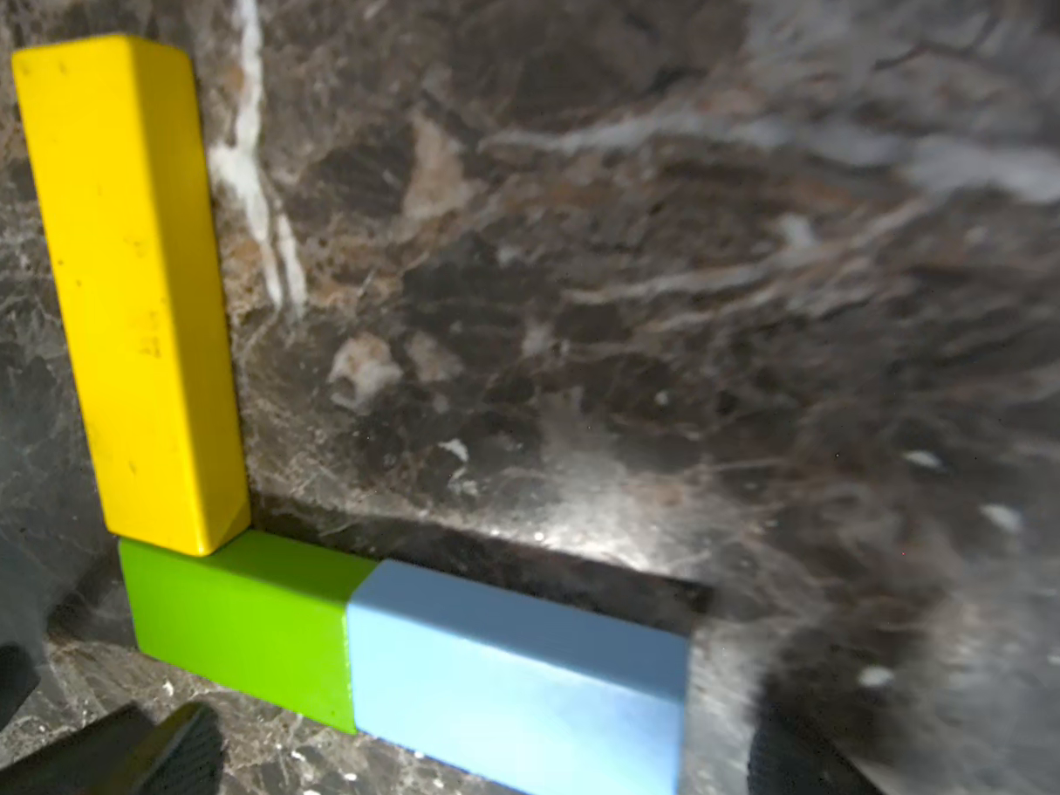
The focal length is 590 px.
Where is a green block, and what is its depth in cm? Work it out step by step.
Pixel: (241, 615)
Endpoints: (225, 685), (264, 533)
Apparent size = sqrt((264 - 225)^2 + (685 - 533)^2) = 157 px
Actual size: about 3.2 cm
Depth = focal length * actual size / apparent size = 590 * 3.2 / 157 = 12.0 cm
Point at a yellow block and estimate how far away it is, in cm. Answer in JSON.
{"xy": [107, 95], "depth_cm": 9.7}
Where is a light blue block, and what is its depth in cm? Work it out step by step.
Pixel: (531, 691)
Endpoints: (349, 654), (681, 742)
Apparent size = sqrt((681 - 349)^2 + (742 - 654)^2) = 343 px
Actual size: about 5.9 cm
Depth = focal length * actual size / apparent size = 590 * 5.9 / 343 = 10.1 cm
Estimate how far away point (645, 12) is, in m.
0.078
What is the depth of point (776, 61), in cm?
7.4
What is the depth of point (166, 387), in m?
0.110
